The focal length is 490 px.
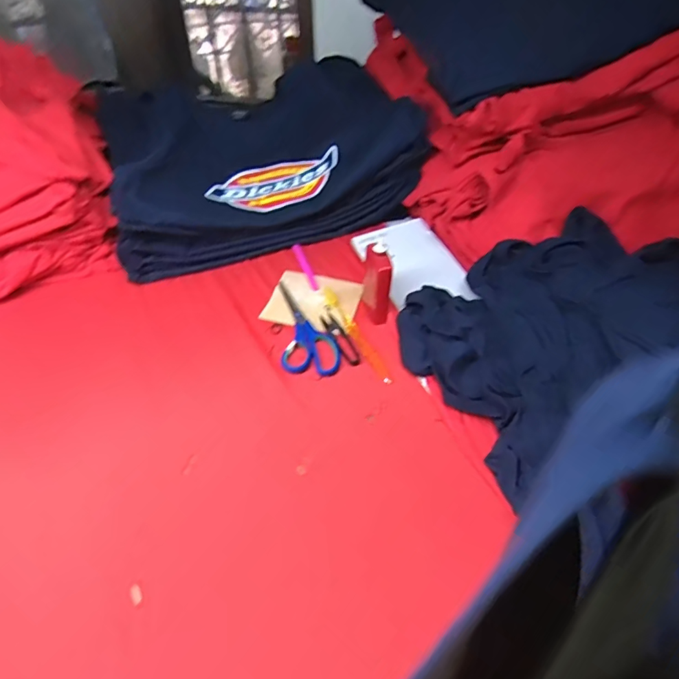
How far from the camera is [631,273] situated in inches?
23.53

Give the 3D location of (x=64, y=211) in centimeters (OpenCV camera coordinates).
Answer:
(-37.0, -17.3, 66.0)

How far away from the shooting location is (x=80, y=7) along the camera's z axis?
1208mm

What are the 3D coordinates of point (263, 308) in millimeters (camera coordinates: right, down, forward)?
(-108, -44, 697)

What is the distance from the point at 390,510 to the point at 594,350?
0.282 m

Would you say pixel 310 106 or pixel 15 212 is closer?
pixel 15 212

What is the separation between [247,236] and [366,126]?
0.899 ft

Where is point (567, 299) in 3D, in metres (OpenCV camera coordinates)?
(0.265, -0.047, 0.571)

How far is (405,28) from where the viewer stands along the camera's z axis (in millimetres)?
772

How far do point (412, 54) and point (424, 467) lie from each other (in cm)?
63.3

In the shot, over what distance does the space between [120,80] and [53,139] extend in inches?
30.77

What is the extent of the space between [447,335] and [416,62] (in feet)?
1.579

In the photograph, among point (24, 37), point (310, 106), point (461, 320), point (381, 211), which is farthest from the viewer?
point (24, 37)

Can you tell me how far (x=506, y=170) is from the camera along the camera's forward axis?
0.701 metres

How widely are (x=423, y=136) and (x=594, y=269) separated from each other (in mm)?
325

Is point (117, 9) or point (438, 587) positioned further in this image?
point (117, 9)

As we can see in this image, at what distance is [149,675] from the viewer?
1.479 ft

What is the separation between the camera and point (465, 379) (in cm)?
56.4

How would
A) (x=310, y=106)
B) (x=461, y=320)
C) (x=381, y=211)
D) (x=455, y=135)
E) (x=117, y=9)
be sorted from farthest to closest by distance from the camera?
(x=117, y=9), (x=310, y=106), (x=381, y=211), (x=455, y=135), (x=461, y=320)

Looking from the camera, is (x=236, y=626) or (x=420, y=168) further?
(x=420, y=168)

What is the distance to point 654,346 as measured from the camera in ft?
1.670

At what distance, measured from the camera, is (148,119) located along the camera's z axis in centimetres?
79.5

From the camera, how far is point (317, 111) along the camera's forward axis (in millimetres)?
892
